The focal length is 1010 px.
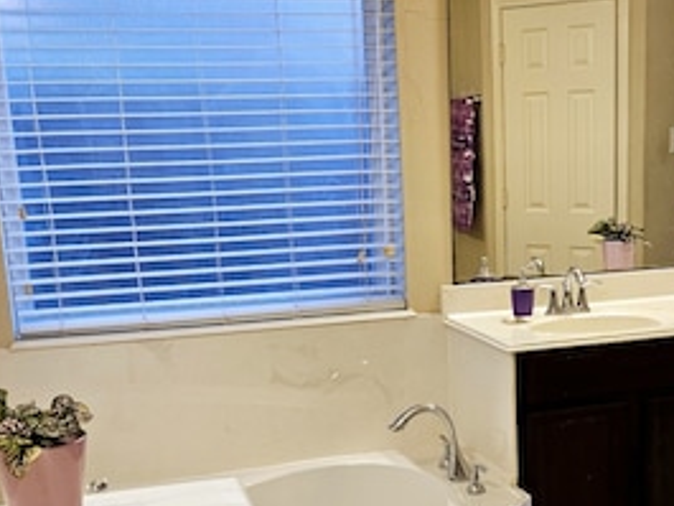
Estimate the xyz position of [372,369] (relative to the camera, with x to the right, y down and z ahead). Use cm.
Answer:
(11, 37, 315)

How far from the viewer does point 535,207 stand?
322 centimetres

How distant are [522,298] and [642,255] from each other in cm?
53

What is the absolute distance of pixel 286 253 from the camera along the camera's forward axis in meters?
3.13

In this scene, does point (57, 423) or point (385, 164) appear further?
point (385, 164)

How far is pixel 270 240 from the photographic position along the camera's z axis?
3116mm

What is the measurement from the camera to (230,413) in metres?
3.07

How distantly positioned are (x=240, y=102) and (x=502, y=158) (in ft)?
2.69

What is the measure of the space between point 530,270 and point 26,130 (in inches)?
61.4

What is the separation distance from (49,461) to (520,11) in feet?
6.94

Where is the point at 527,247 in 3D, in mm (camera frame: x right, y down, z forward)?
(618, -15, 3232)

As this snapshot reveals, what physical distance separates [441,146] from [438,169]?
7 cm

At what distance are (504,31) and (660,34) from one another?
21.5 inches

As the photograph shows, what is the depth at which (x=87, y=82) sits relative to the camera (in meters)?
2.94

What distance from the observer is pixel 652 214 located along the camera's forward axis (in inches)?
131

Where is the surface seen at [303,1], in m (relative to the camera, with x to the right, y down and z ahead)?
(-0.09, -0.72, 3.05)

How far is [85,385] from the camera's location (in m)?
2.97

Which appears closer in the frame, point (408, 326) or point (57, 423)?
point (57, 423)

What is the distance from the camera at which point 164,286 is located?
305 centimetres

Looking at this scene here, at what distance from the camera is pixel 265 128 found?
3.07 meters

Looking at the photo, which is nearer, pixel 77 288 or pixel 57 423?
pixel 57 423
